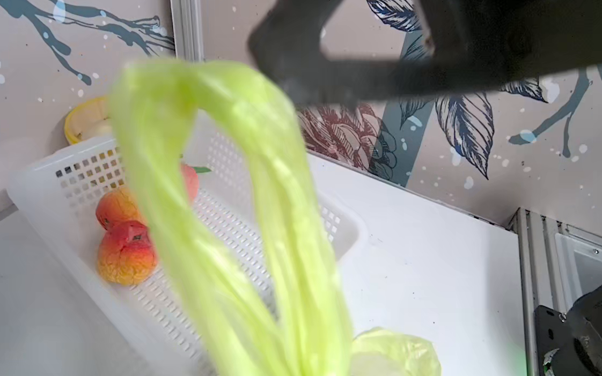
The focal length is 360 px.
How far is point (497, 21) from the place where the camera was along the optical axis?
9.4 centimetres

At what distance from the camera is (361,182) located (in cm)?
66.6

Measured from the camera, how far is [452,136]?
656 millimetres

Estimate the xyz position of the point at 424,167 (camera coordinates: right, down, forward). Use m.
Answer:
(0.252, -0.039, 0.712)

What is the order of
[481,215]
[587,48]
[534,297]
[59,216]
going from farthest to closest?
[481,215]
[534,297]
[59,216]
[587,48]

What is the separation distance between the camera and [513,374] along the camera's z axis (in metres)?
0.43

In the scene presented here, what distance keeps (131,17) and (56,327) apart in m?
0.51

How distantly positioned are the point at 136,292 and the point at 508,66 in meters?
0.47

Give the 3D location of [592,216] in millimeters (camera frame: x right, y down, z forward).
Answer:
(539, 50, 619)

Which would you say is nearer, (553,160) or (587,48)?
(587,48)

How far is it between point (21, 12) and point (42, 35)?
36 mm

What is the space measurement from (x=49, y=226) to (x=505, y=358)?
21.46 inches

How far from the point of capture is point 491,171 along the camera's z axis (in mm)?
658

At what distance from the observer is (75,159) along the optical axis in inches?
18.68

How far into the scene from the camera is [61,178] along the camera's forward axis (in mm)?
468

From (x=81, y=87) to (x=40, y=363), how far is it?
417 millimetres

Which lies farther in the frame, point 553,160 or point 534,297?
point 553,160

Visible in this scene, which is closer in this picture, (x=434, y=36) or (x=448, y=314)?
(x=434, y=36)

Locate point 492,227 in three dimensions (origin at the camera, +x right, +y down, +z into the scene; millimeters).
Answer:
(346, 66, 619)

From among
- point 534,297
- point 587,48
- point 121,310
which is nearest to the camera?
point 587,48

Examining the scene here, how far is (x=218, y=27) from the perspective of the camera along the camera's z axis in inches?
29.20

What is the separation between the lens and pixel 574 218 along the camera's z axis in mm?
635

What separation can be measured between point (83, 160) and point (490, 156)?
2.117ft
